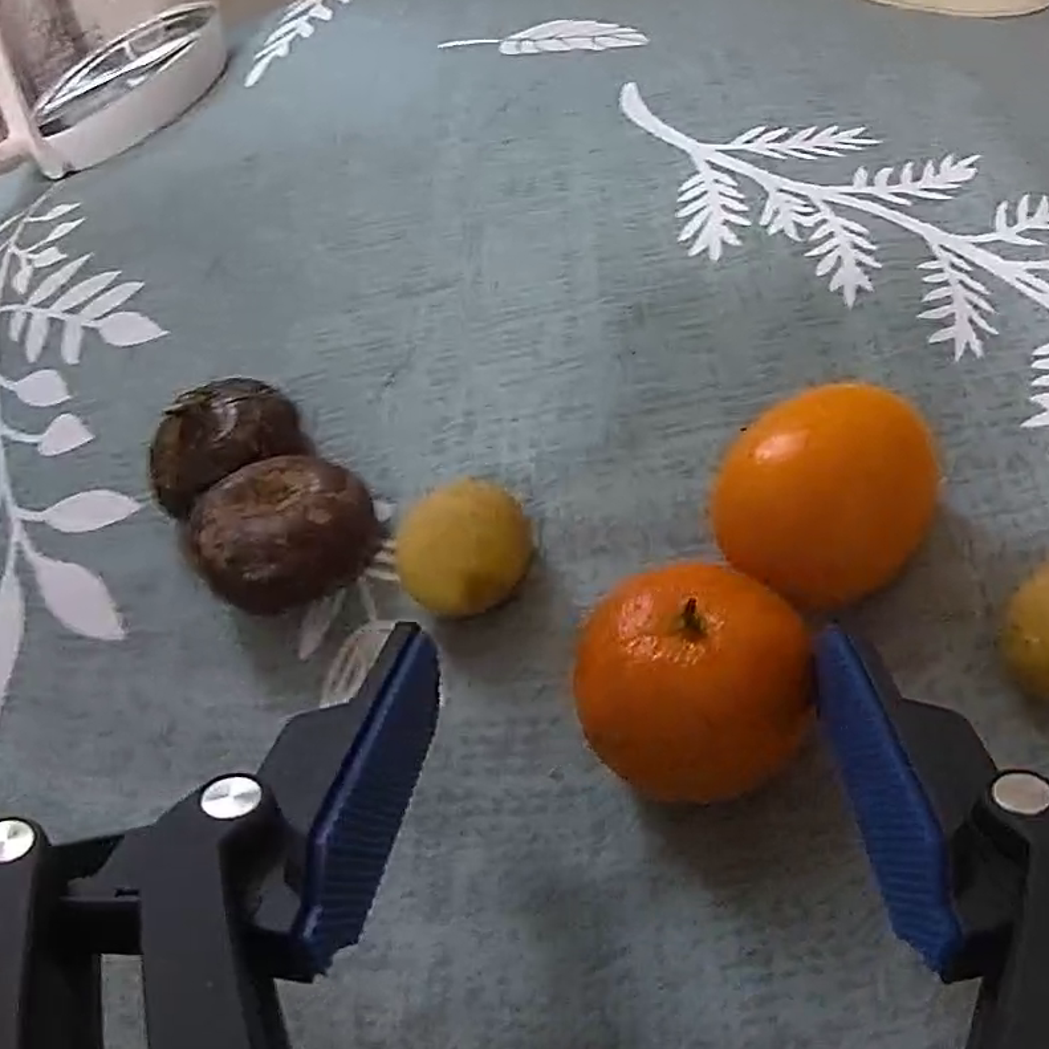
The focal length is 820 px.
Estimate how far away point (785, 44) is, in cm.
30.6
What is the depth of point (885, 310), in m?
0.20
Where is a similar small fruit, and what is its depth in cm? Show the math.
Location: (460, 548)
Edges: (399, 581), (526, 518)
Span in the image = √((526 - 399)² + (581 - 518)²) = 142 px
True span ≈ 2.8 cm
Distance = focal length × true span / span in the image = 820 × 2.8 / 142 = 16.2 cm
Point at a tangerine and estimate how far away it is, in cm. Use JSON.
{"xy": [688, 662], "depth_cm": 10.7}
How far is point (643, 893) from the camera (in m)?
0.12
